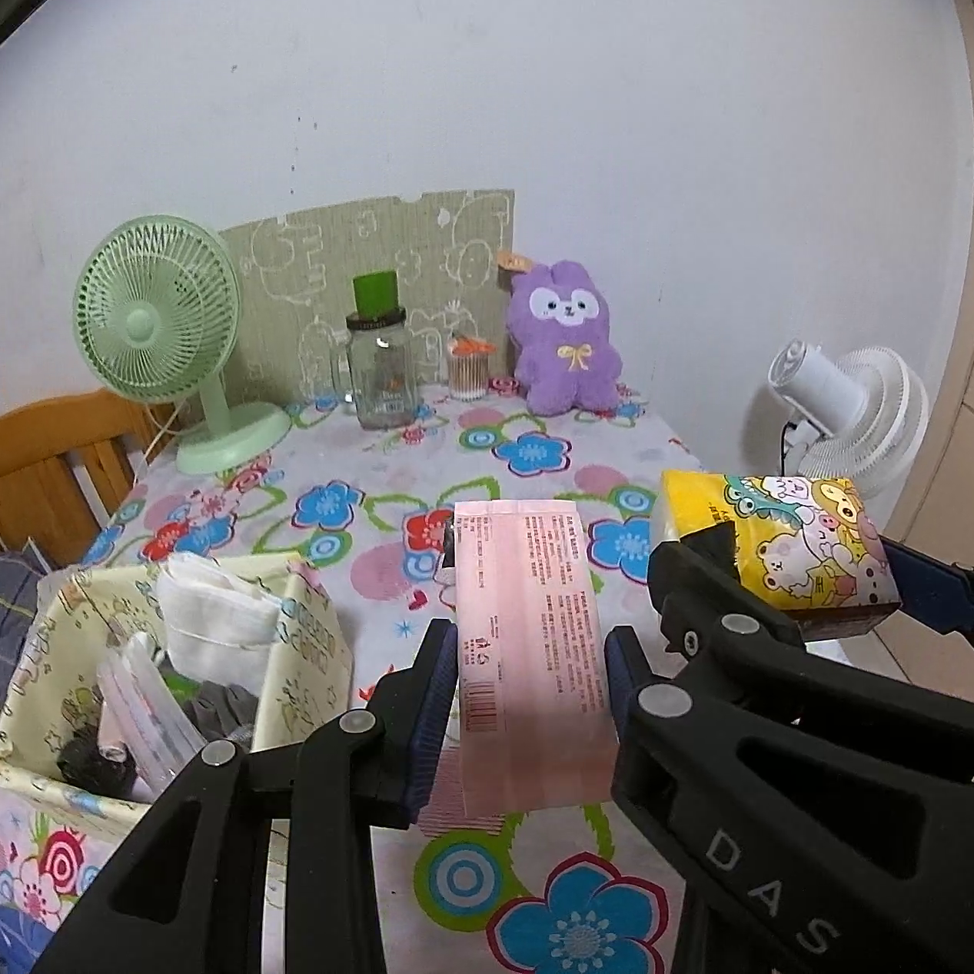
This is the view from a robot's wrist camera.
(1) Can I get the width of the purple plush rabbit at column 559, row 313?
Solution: 118 mm
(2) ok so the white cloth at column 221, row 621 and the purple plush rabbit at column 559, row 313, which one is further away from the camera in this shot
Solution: The purple plush rabbit
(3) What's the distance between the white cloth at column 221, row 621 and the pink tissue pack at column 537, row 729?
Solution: 193 mm
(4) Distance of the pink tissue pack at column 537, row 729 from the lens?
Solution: 105 mm
